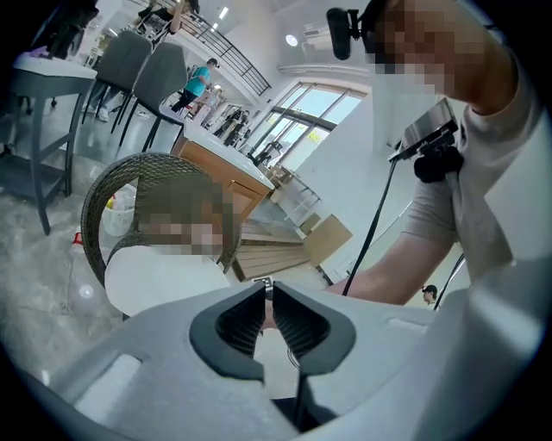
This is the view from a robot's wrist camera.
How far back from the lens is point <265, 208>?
7.3 ft
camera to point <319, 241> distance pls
8.4 ft
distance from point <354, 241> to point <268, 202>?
6.2 ft
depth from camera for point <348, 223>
7.8 ft
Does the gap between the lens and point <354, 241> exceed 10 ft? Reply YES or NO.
NO
